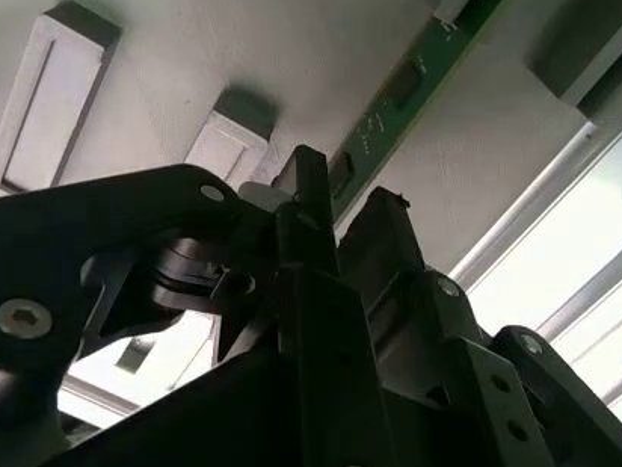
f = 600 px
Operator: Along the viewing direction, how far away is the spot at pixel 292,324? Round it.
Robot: 9 cm.
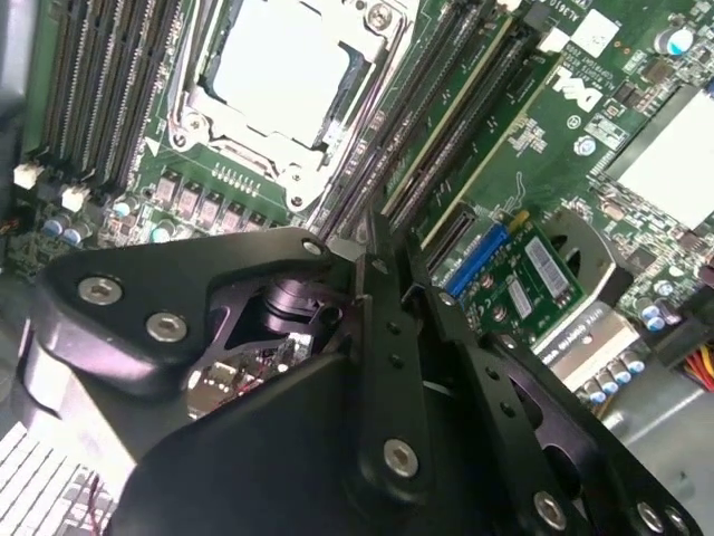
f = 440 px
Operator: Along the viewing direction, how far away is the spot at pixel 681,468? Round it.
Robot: 20 cm.
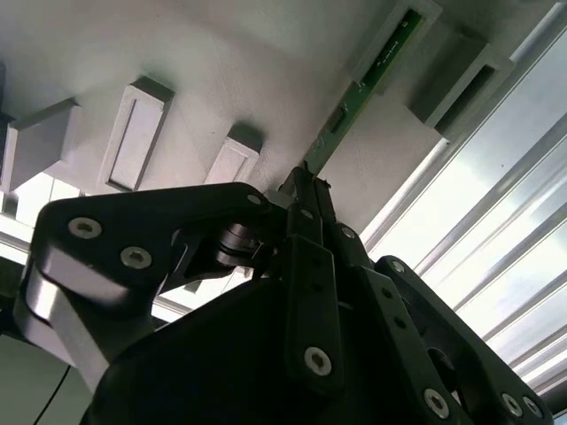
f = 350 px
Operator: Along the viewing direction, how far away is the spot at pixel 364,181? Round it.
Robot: 18 cm.
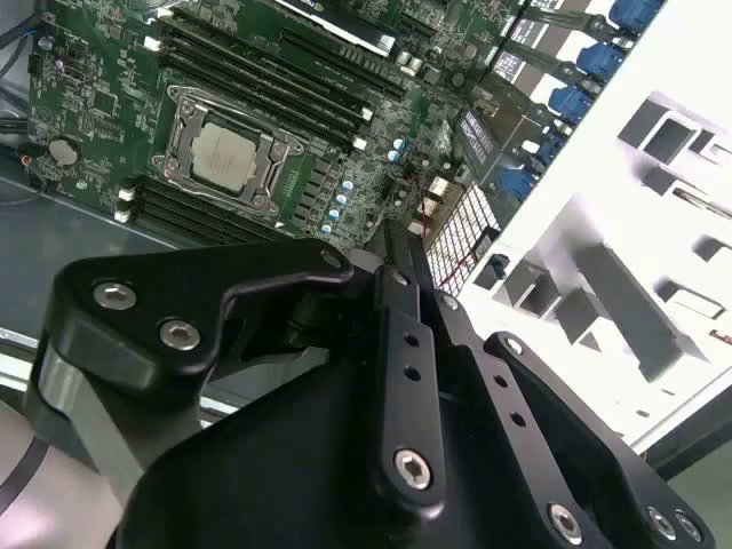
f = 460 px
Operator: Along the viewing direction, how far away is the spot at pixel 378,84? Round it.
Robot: 31 cm.
